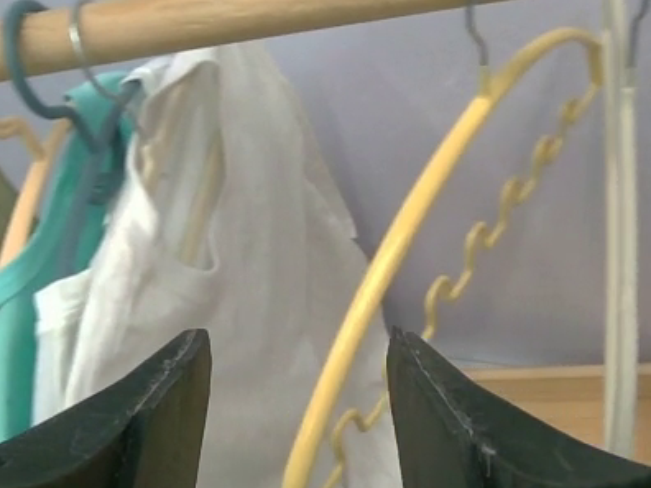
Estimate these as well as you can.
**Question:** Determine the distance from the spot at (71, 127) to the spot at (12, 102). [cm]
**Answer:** 42.3 centimeters

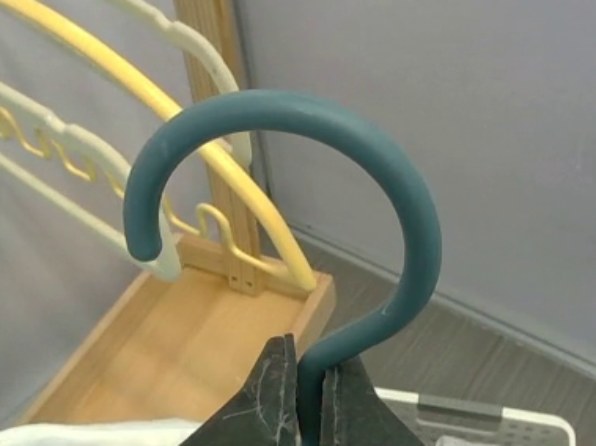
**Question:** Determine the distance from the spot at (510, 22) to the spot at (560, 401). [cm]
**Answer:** 39.6 centimeters

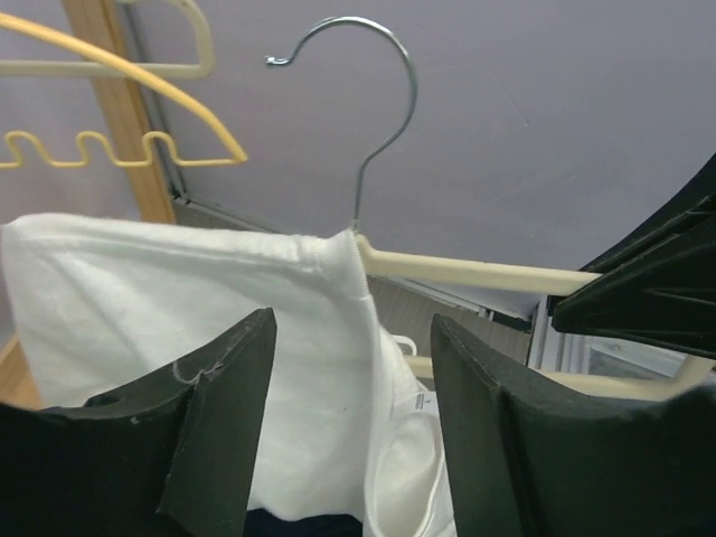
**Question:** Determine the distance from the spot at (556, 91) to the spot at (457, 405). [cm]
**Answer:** 50.1 centimeters

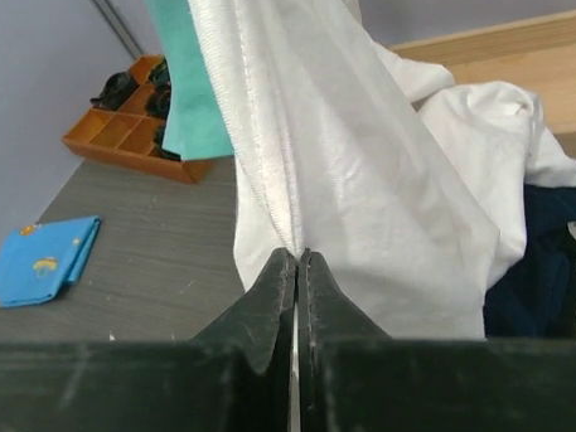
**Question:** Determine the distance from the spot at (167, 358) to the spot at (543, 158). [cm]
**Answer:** 49.1 centimeters

